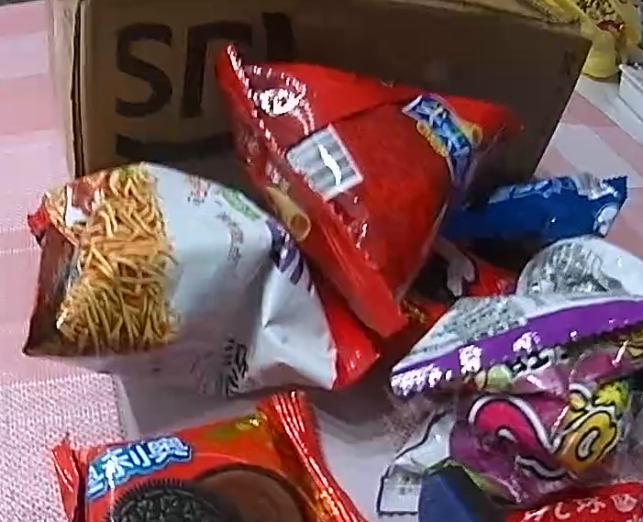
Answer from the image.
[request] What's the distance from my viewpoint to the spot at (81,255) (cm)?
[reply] ~15.9 cm
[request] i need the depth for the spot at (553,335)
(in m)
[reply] ~0.170 m
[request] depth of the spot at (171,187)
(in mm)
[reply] ~187 mm
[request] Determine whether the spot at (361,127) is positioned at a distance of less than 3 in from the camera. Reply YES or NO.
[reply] NO
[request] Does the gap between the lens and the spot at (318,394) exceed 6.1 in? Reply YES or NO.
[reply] YES
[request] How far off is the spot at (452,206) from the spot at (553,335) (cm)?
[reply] ~6.4 cm
